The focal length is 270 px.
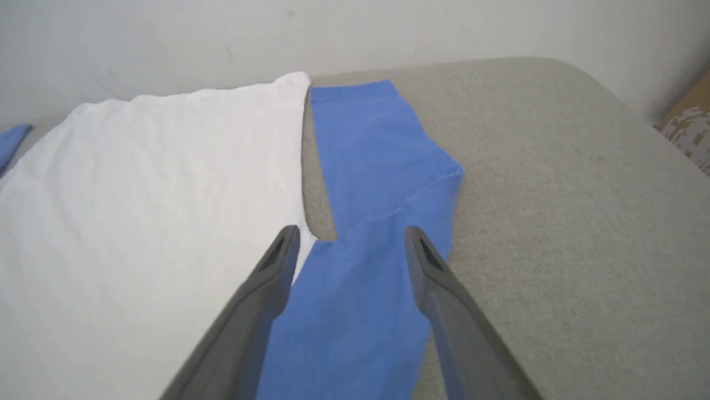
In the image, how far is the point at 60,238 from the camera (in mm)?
224

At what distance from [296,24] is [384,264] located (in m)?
0.462

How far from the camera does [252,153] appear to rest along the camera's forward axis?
0.910 ft

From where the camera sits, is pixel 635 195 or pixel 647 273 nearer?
pixel 647 273

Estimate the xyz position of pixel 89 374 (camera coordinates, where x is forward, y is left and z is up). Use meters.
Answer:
(0.165, 0.168, -0.112)

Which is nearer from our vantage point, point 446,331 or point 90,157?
point 446,331

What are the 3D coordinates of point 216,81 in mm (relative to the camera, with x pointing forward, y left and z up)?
(533, 267, 232)

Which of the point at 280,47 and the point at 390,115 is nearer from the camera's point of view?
the point at 390,115

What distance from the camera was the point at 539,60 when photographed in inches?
16.33

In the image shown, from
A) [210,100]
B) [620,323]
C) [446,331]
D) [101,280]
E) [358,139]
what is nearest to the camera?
[446,331]

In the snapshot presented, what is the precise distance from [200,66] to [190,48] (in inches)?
1.37

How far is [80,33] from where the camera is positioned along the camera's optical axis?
0.434 meters

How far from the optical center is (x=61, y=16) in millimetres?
409

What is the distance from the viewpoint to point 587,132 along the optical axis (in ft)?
0.944

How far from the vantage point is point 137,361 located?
16.9 centimetres

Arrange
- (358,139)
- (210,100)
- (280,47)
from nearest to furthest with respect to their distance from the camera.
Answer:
1. (358,139)
2. (210,100)
3. (280,47)

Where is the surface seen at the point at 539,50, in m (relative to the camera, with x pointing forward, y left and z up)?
(0.550, -0.391, 0.310)

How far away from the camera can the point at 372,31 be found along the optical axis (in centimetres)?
49.4

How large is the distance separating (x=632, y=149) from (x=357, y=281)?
0.318 meters

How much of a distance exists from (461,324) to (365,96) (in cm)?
31.5

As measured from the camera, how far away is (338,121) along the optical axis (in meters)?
0.306

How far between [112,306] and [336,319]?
0.161 meters

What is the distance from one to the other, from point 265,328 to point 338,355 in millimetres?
109
